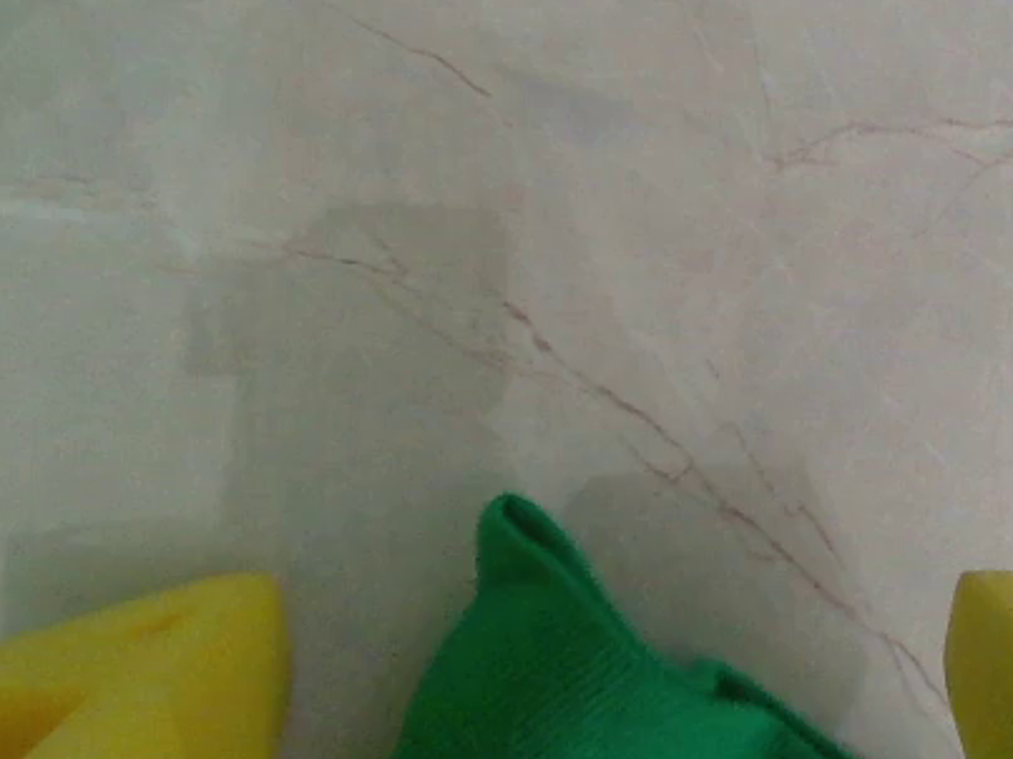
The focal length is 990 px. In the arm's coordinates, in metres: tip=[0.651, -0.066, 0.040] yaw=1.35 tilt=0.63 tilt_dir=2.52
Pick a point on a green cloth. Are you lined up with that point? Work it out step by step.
Green cloth: at (554, 737)
Going straight down, the gripper lands at: (599, 610)
Error right in the image ≈ -0.005 m
Error up in the image ≈ -0.011 m
Image right, in the arm's axes = (cos(yaw), sin(yaw)) = (cos(1.35), sin(1.35)) = (0.219, 0.976)
Image up, in the arm's axes = (-sin(yaw), cos(yaw)) = (-0.976, 0.219)
Move = error right × image right + error up × image up = -0.005 × (0.219, 0.976) + (-0.011) × (-0.976, 0.219) = (0.010, -0.007) m
New position = tip + move = (0.651, -0.066) + (0.010, -0.007) = (0.661, -0.073) m
Distance to move = √(0.010² + (-0.007)²) = 0.012 m
Lined up (within 0.02 m)? 0.012 < 0.02, so yes
